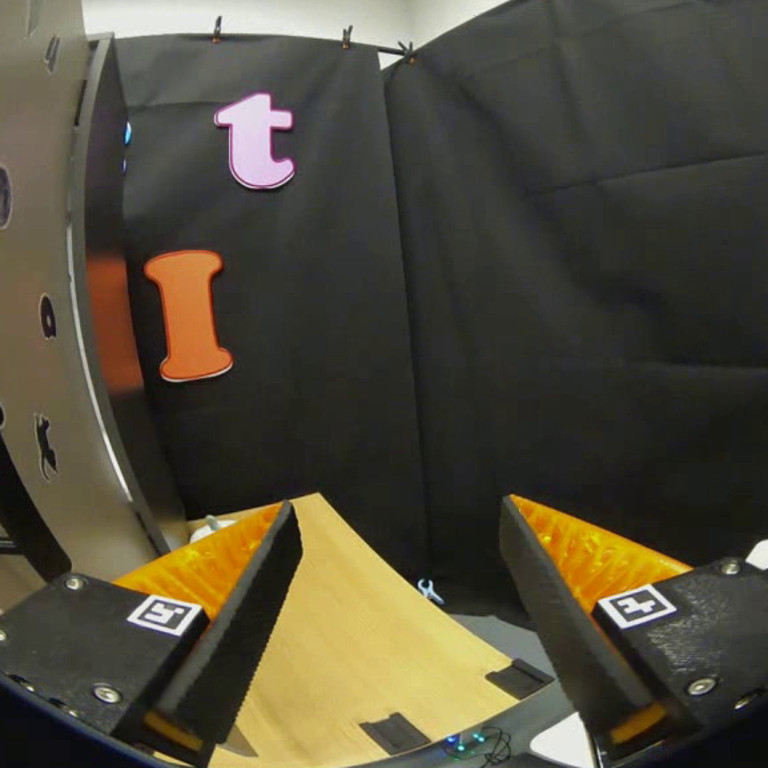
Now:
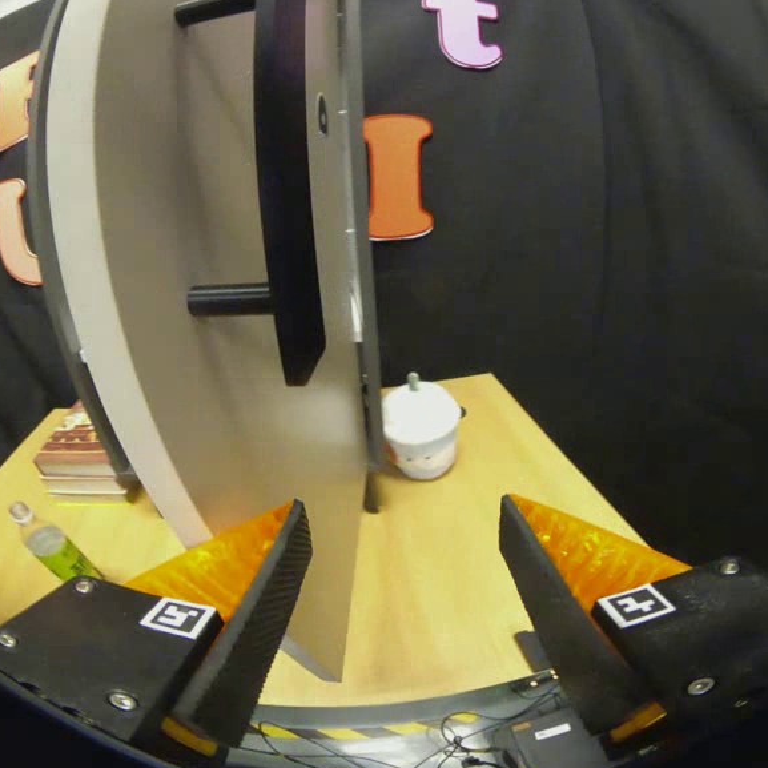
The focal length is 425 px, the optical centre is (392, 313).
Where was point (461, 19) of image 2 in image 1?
[252, 133]
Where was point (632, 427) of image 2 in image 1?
[480, 523]
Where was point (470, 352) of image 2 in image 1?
[293, 478]
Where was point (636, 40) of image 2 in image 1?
[434, 135]
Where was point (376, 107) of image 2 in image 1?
[165, 243]
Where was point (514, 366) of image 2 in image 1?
[339, 485]
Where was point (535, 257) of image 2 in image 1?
[342, 376]
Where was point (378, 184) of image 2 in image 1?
[173, 326]
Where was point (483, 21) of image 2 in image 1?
[276, 133]
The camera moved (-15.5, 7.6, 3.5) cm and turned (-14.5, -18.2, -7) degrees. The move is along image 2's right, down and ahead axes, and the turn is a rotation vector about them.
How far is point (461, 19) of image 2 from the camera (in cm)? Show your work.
Same point in image 1: (252, 133)
Lens distortion: too large to triangulate
Estimated depth ≈ 81.8 cm
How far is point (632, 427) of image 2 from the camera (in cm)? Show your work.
Same point in image 1: (480, 523)
Lens distortion: too large to triangulate
Estimated depth ≈ 97.9 cm
